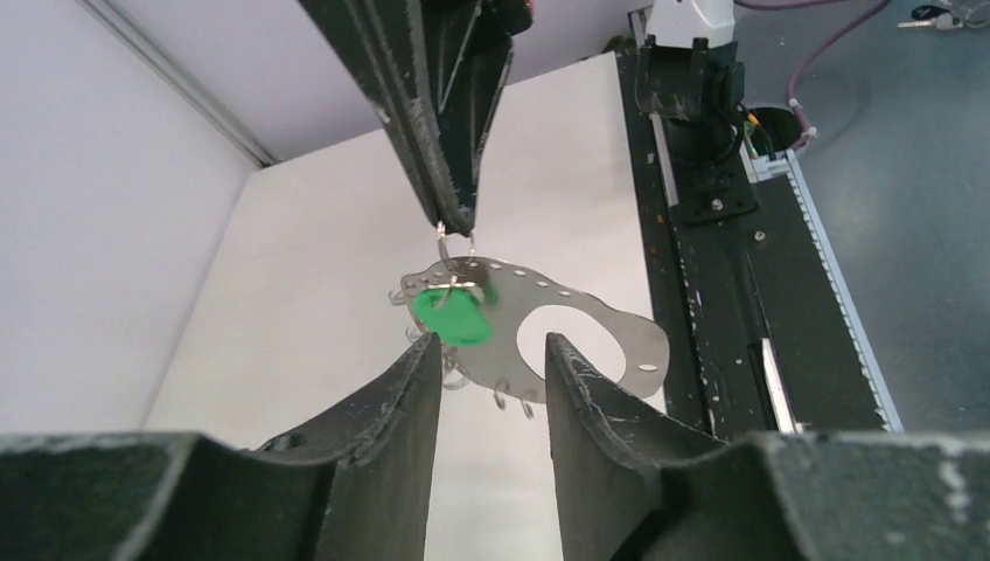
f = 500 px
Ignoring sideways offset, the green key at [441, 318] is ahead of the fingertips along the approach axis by 3.0 centimetres.
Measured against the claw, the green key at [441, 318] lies left.
